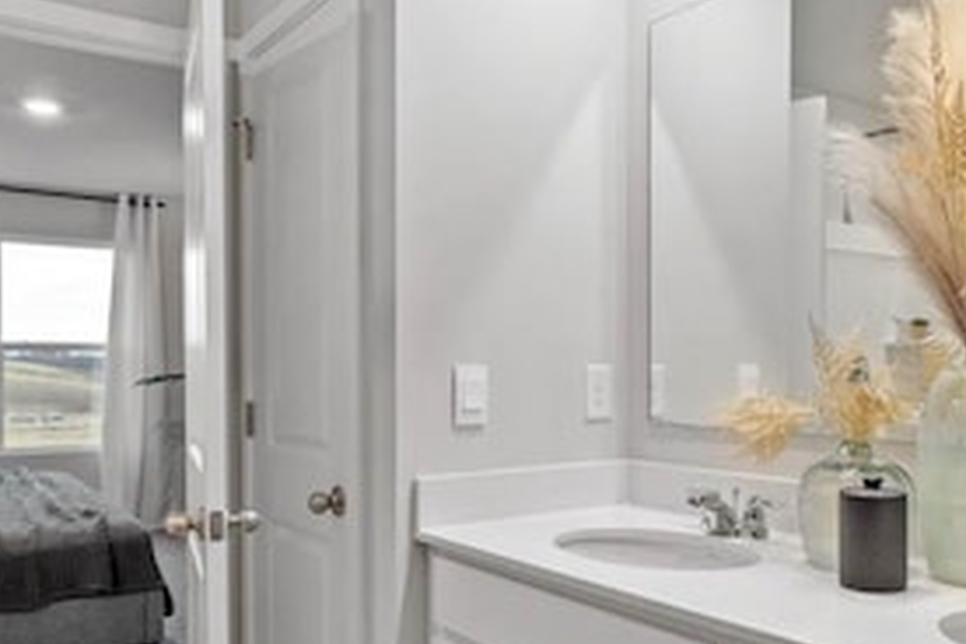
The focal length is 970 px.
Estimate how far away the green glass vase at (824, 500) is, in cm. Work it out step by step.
Edge pixels: (805, 558), (907, 469)
Physical size ~ 21.8 cm
Size in pixels = sqrt((907 - 805)**2 + (558 - 469)**2) = 135 px
Depth = focal length * physical size / size in pixels = 970 * 21.8 / 135 = 156.6 cm
